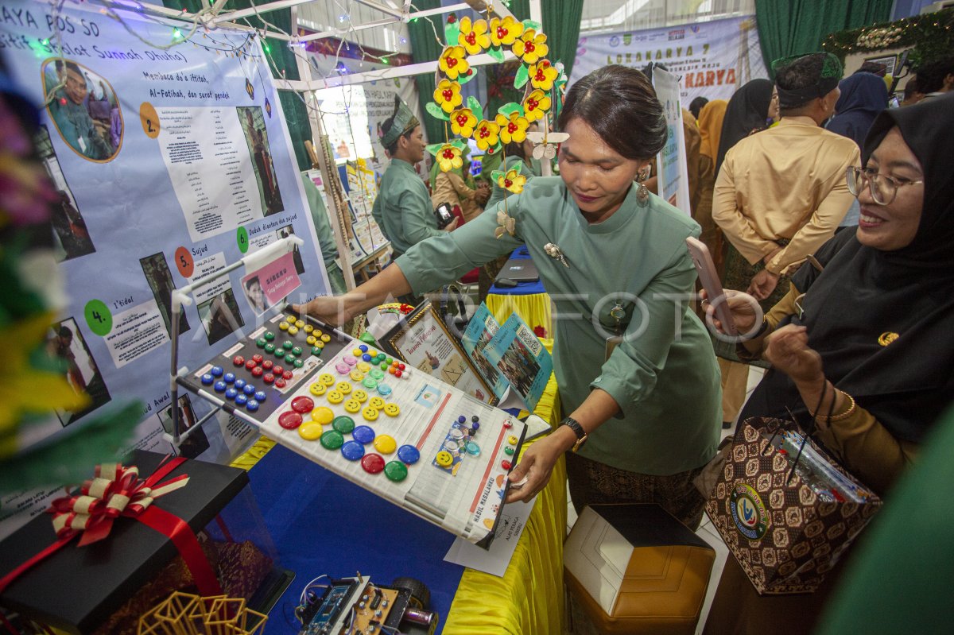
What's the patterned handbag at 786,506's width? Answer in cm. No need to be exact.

The breadth of the patterned handbag at 786,506 is about 26 centimeters.

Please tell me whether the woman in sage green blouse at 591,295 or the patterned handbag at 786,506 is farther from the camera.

Of the woman in sage green blouse at 591,295 and the patterned handbag at 786,506, the one farther from the camera is the woman in sage green blouse.

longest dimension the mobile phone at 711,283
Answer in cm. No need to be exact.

Taking its longest dimension, the mobile phone at 711,283 measures about 17 centimeters.

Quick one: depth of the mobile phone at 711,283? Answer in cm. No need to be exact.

The mobile phone at 711,283 lies at roughly 86 centimeters from the camera.

